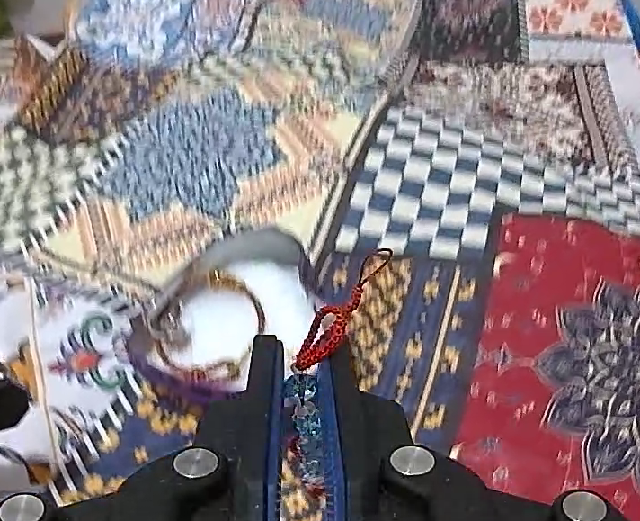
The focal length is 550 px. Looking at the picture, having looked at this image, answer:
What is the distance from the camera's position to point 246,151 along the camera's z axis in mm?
357

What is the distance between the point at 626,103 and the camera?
1.531 feet

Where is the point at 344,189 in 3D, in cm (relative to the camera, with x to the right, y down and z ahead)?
(1.5, -4.2, 33.1)

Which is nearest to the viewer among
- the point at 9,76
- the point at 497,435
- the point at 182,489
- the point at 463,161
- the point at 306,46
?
the point at 182,489

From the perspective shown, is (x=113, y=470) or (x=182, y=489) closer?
(x=182, y=489)

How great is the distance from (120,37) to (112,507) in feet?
2.05

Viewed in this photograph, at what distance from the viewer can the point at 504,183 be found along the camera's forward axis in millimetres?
330

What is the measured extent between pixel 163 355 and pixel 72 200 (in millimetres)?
162

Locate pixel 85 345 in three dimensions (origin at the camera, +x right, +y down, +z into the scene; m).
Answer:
(-0.124, 0.047, 0.275)

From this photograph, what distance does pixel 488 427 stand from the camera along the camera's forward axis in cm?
22.0

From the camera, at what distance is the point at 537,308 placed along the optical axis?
25.8 cm

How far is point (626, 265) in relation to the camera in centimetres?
26.9

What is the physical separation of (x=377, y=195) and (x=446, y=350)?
0.370ft

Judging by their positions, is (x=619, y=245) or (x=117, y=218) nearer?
(x=619, y=245)

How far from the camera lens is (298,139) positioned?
14.19 inches

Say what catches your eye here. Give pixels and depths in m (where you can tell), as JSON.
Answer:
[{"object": "blue beaded charm", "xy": [307, 415]}, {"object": "tin", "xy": [253, 247], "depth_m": 0.288}]

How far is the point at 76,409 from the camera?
0.811ft

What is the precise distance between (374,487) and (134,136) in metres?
0.37
